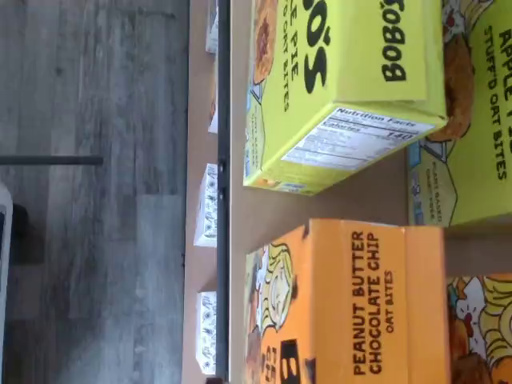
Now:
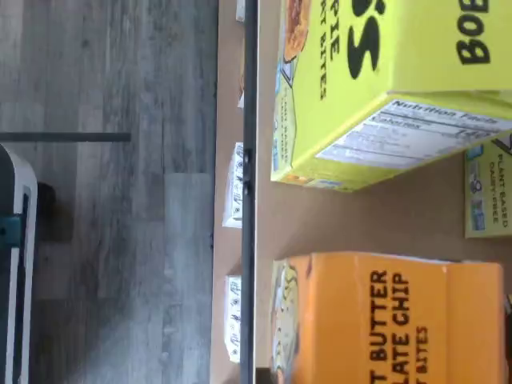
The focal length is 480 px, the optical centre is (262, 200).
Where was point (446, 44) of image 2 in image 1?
[374, 67]
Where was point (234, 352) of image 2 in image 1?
[206, 364]
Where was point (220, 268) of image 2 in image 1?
[191, 286]
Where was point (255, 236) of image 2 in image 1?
[230, 233]
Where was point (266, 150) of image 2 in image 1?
[238, 159]
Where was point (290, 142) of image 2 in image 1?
[260, 149]
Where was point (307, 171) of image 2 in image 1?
[275, 174]
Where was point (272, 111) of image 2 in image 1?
[244, 126]
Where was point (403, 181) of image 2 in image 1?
[356, 186]
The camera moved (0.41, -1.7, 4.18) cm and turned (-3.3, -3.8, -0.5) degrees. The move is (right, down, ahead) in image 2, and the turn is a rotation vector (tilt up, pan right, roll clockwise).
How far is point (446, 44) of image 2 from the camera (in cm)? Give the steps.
Match in image 1: (374, 67)
Lens distortion: small
With the camera's turn undone = (374, 67) rotated by (3.3, 3.8, 0.5) degrees = (412, 35)
Shift in x = 412 - 446 = -34 px
Pixels from centre = 412 - 262 = 150 px
Depth = (focal length * move right - pixels from centre * move ahead) / shift = (480 * 0.41 - 150 * 4.18) / (-34) = (196.8 - 627) / (-34) = -430.2 / (-34) = 12.7 cm
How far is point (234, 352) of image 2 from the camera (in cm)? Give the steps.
Match in image 1: (206, 364)
Lens distortion: small
With the camera's turn undone = (206, 364) rotated by (3.3, 3.8, 0.5) degrees = (238, 333)
Shift in y = 333 - 352 = -19 px
Pixels from centre = 333 - 200 = 133 px
Depth = (focal length * move down - pixels from centre * move ahead) / shift = (480 * (-1.7) - 133 * 4.18) / (-19) = (-816 - 555.94) / (-19) = -1371.94 / (-19) = 72.2 cm
